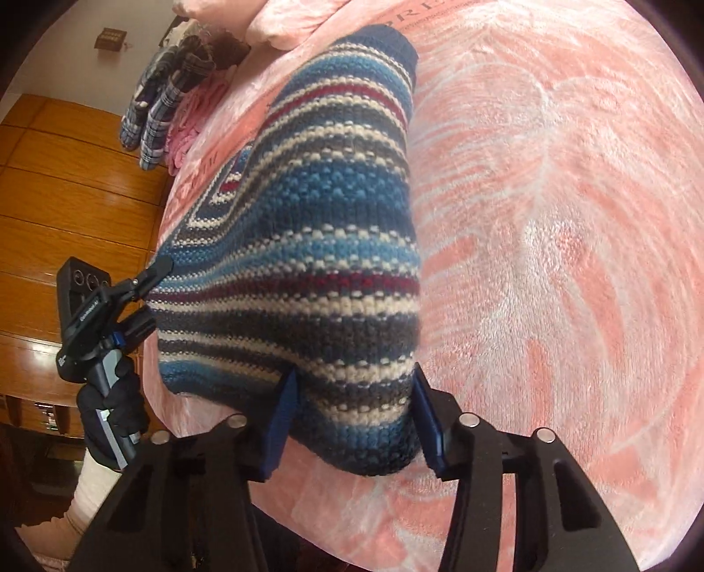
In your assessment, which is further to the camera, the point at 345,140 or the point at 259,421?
the point at 345,140

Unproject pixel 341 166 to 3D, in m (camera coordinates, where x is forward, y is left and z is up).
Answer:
(0.101, 0.004, 0.054)

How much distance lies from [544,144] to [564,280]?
71mm

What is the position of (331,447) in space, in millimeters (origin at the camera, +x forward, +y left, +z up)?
(100, 9, -62)

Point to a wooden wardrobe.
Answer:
[66,185]

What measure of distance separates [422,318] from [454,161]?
0.089 m

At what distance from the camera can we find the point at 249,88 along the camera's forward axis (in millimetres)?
423

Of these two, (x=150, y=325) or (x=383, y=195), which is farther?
(x=150, y=325)

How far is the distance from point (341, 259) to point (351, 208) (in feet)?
0.068

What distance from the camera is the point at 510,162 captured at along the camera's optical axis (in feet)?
0.349

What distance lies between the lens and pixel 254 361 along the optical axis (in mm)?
135

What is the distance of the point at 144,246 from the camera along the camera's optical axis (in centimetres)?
159.3

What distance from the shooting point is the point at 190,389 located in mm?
198

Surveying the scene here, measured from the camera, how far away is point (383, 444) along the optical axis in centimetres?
9.5

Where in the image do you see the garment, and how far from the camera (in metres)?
(308, 264), 0.104 metres

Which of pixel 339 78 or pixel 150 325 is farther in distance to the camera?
pixel 150 325

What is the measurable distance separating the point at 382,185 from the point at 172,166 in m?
1.251

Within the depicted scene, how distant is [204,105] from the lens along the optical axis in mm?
674

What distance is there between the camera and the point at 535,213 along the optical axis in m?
0.097
